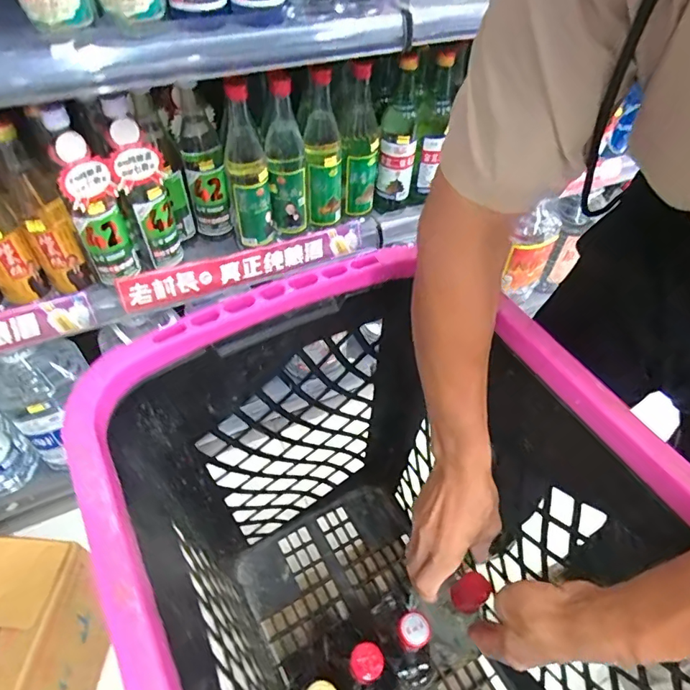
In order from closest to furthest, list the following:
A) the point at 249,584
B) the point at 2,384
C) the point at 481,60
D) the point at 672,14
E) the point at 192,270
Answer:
the point at 672,14 < the point at 481,60 < the point at 249,584 < the point at 192,270 < the point at 2,384

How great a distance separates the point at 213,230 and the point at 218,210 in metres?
0.039

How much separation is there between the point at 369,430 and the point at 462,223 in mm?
390

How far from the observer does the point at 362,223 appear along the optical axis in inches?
34.05

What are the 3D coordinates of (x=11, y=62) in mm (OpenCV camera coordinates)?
(-324, -274, 467)

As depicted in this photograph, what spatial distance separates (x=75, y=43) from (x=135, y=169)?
0.162 m

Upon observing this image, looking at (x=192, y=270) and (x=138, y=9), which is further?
(x=192, y=270)

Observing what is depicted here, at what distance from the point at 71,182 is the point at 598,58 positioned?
59.4cm

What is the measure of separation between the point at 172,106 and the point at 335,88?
0.241 m

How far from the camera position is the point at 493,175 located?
29.4cm

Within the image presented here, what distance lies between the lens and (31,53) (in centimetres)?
47.4

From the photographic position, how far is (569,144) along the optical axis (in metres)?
0.279

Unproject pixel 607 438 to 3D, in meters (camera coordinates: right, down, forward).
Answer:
(0.202, 0.072, 0.370)

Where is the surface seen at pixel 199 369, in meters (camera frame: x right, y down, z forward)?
(-0.130, 0.022, 0.430)

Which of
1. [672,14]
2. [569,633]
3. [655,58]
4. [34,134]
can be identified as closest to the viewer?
[672,14]

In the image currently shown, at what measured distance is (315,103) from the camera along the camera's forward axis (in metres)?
0.692

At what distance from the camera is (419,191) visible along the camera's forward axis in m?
0.881

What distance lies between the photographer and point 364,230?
2.857ft

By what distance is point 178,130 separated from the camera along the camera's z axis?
71.7cm

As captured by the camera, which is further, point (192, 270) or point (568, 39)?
point (192, 270)

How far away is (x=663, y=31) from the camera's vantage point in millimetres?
228

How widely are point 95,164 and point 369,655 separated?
640 mm

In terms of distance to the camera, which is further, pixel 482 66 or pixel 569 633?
pixel 569 633
